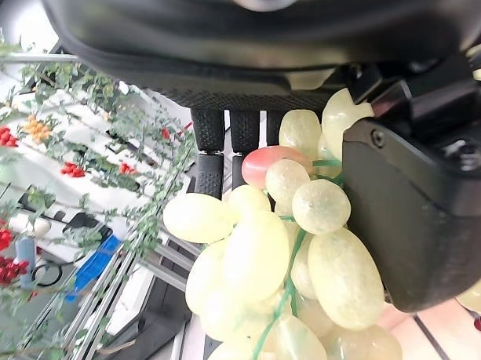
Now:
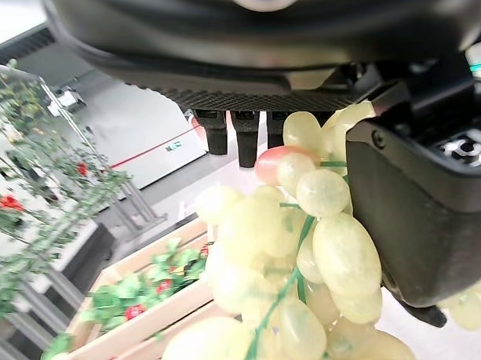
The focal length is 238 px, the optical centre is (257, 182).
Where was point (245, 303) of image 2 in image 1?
moved
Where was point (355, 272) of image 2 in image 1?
moved
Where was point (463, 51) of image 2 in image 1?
on the gripper
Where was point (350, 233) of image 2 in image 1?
moved
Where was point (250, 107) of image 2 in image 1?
on the gripper
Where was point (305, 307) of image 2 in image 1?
moved
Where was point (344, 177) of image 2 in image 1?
moved
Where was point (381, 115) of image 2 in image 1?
on the gripper
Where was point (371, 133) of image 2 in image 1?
on the gripper
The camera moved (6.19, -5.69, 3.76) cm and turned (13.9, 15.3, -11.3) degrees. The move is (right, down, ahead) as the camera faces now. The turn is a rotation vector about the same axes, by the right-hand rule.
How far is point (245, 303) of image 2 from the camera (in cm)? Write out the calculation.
Same point in image 1: it moved, so can't triangulate
Depth by eye ≈ 9.0 cm
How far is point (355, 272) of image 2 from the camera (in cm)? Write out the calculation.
Same point in image 1: it moved, so can't triangulate
Depth by eye ≈ 7.3 cm
